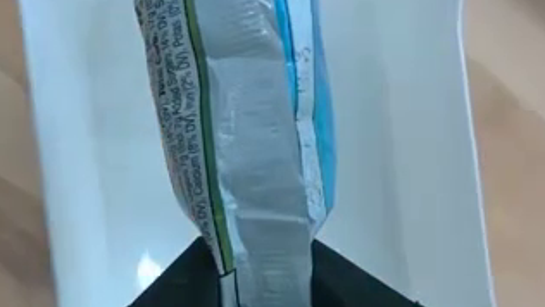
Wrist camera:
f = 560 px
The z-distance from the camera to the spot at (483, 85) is 26 centimetres.
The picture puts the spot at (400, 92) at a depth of 24 centimetres.
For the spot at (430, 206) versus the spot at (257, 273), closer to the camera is the spot at (257, 273).
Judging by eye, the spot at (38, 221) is 21 centimetres from the camera.
